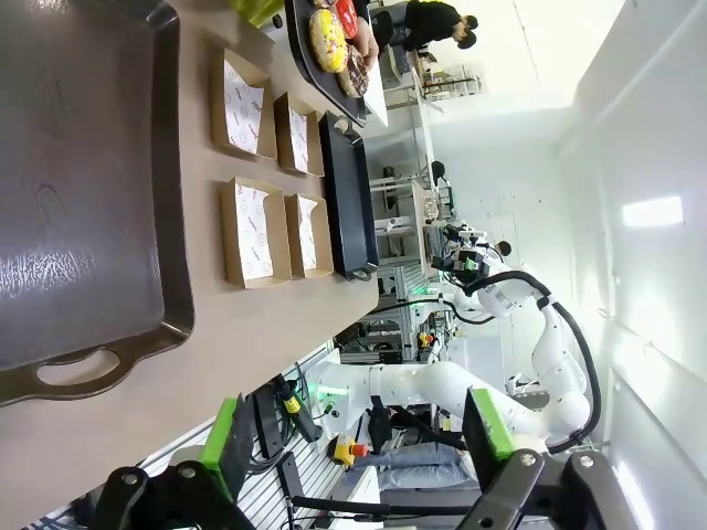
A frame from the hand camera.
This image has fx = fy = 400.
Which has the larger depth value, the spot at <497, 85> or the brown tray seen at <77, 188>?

The spot at <497, 85>, I'd say.

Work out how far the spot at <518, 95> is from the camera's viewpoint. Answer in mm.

Approximately 3608 millimetres.

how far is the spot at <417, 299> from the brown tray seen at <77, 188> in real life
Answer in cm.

Roughly 227.4 centimetres in a straight line.

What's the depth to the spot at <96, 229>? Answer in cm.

It's roughly 30.4 centimetres from the lens.

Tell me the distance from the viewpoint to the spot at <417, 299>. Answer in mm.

Depth: 2453 millimetres.

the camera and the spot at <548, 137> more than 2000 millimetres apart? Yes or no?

Yes

